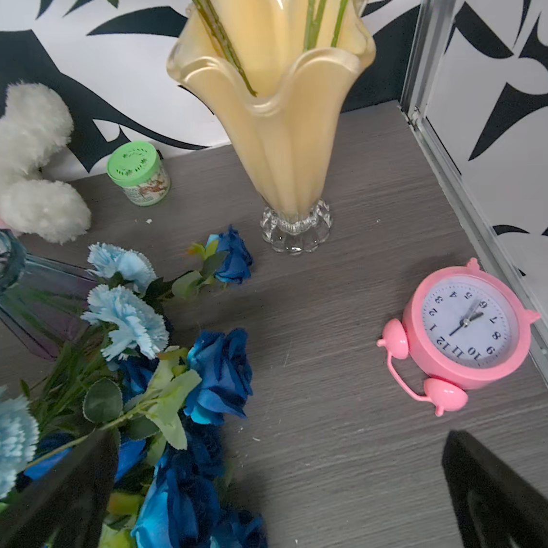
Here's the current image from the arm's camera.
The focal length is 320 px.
**how much distance between gripper fingers and the pink alarm clock
Use centimeters. A rough figure will do.**
roughly 27 cm

